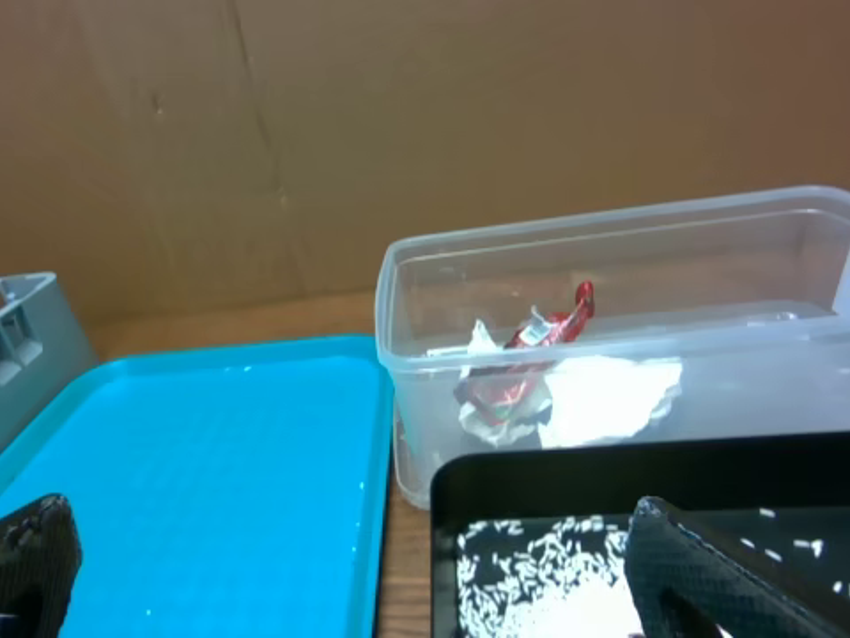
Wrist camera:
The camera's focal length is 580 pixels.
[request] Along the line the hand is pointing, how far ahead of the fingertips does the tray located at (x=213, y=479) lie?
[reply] 0.236 m forward.
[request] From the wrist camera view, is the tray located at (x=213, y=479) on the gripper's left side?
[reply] Yes
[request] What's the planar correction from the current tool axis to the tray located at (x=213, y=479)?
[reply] 0.093 m left, then 0.190 m down.
